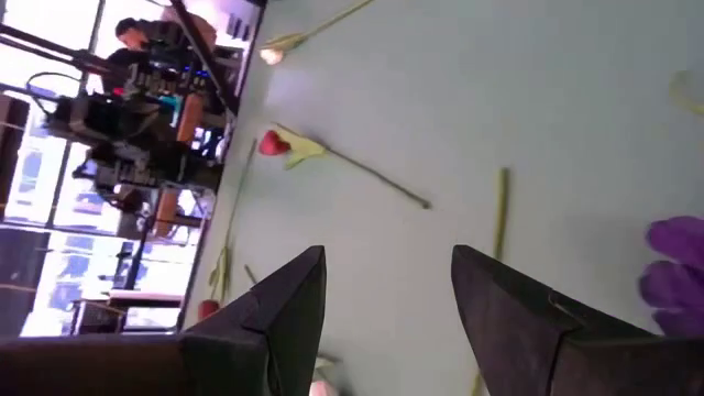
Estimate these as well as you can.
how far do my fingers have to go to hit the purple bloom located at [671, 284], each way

9.9cm to the right, 1.3cm down and 0.9cm forward

